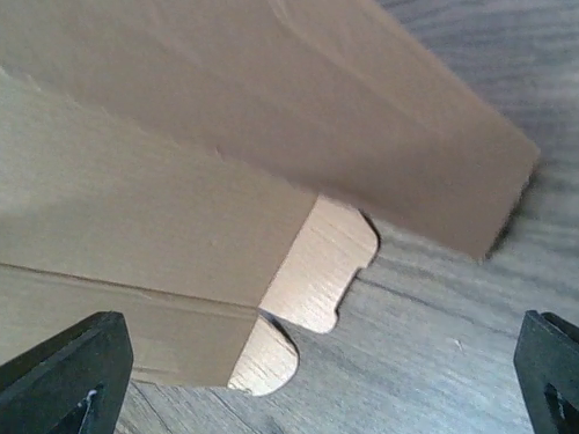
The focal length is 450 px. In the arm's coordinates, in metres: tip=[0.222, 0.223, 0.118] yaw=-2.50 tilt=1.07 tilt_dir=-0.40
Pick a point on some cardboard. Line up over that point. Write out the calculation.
Cardboard: pixel (158, 54)
Going straight down, the gripper lands at: (518, 355)
Error right in the image ≈ -0.001 m
Error up in the image ≈ 0.047 m
Image right, in the arm's axes = (cos(yaw), sin(yaw)) = (cos(-2.50), sin(-2.50)) = (-0.801, -0.598)
Image up, in the arm's axes = (-sin(yaw), cos(yaw)) = (0.598, -0.801)
Move = error right * image right + error up * image up = -0.001 * (-0.801, -0.598) + 0.047 * (0.598, -0.801) = (0.029, -0.037) m
Target = tip + move = (0.222, 0.223) + (0.029, -0.037) = (0.251, 0.186) m
Distance to move = sqrt(0.029^2 + (-0.037)^2) = 0.047 m
Lined up already (within 0.02 m)? 0.047 >= 0.02, so no
